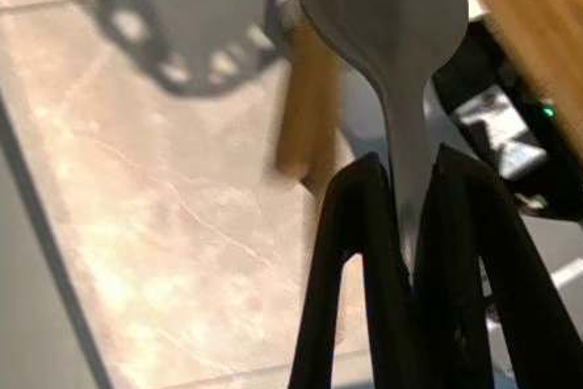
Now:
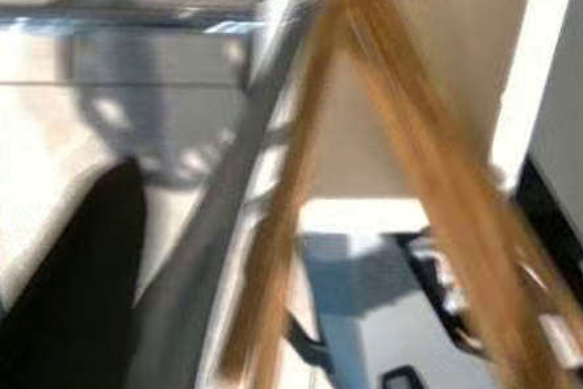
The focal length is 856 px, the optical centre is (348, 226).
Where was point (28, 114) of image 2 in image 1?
[48, 38]
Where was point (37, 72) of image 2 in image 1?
out of view
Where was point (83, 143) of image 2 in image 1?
[107, 61]
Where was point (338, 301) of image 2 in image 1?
hidden
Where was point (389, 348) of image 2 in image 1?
hidden
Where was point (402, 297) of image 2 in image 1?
hidden
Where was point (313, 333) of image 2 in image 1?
hidden
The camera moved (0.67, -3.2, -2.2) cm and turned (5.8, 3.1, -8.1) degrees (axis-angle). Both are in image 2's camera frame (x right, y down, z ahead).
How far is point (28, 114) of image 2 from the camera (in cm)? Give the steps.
In image 1: (48, 38)
Lens distortion: small
With the camera's turn undone = (48, 38) rotated by (-5.8, -3.1, 8.1) degrees = (25, 81)
Disparity in y = 81 - 114 = -33 px
Pixels from centre = 81 - 226 = -145 px
Depth = (focal length × move down - pixels from centre × move ahead) / disparity = (856 × (-3.2) - (-145) × (-2.2)) / (-33) = (-2739.2 - 319) / (-33) = -3058.2 / (-33) = 92.7 cm
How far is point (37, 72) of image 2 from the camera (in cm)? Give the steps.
In image 1: out of view, so can't triangulate
Depth by eye ≈ 88.6 cm
